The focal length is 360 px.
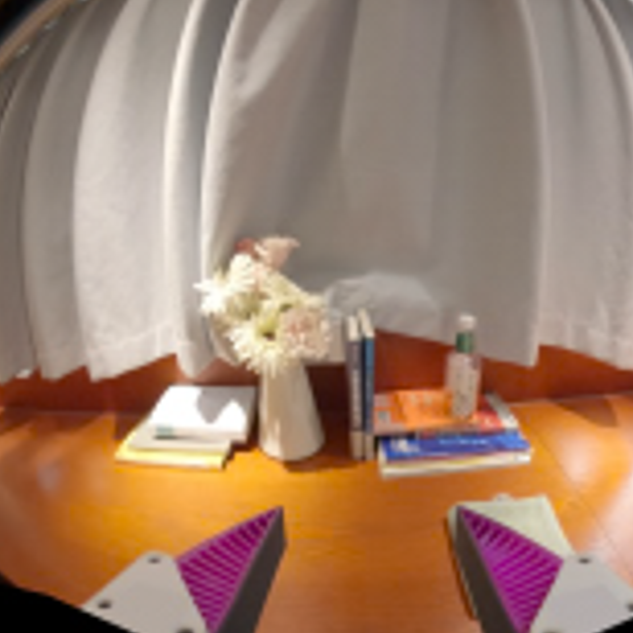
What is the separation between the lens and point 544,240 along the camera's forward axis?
524 millimetres

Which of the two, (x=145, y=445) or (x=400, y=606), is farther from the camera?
(x=145, y=445)

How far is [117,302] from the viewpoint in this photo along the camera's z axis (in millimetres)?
665

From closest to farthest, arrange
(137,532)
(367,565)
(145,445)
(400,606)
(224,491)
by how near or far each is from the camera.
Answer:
(400,606) < (367,565) < (137,532) < (224,491) < (145,445)

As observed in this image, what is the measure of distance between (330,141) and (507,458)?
0.684 meters

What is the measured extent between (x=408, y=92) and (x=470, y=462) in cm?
72.1

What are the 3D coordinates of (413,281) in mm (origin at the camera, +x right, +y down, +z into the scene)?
(197, -76, 726)

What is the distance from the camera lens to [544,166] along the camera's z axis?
1.637ft

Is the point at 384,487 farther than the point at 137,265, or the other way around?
the point at 137,265

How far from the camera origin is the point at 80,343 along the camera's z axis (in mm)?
745

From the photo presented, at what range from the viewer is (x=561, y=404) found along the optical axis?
719mm

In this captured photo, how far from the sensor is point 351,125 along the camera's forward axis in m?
0.614

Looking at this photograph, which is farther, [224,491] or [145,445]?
[145,445]

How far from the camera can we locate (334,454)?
65.4cm

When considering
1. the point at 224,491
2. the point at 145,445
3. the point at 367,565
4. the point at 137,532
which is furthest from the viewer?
the point at 145,445

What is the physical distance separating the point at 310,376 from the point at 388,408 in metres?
0.186

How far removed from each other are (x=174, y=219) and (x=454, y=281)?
1.783 ft

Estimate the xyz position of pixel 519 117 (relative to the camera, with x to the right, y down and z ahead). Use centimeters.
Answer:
(34.7, -38.8, 50.5)

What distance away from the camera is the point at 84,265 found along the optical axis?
1.976 feet

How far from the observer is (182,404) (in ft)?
2.421

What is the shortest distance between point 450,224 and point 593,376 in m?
0.566

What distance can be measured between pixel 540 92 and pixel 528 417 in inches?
27.81

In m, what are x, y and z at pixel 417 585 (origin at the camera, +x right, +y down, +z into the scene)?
(0.120, 0.341, 0.352)
